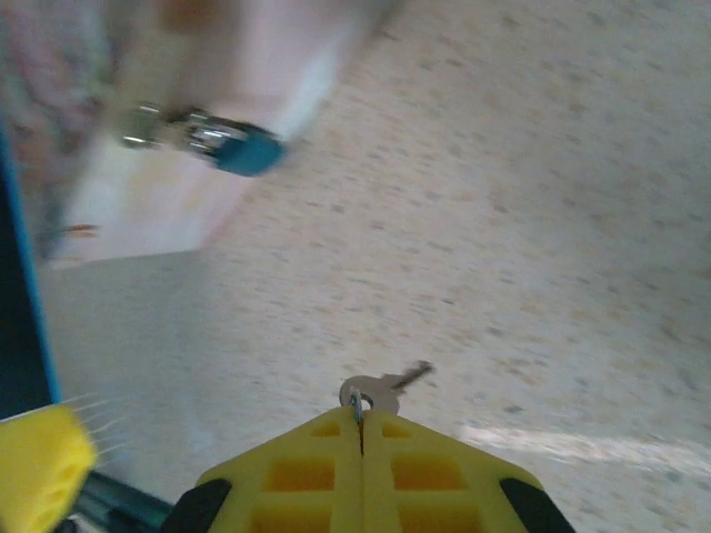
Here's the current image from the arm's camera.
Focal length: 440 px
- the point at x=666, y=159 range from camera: 11.8 cm.
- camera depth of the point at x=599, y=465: 14.0 cm.
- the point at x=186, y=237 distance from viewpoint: 25.4 cm.
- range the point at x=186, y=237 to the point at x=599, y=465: 22.8 cm.
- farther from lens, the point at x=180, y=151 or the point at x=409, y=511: The point at x=180, y=151.
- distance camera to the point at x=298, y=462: 7.2 cm.
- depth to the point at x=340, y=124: 19.2 cm.
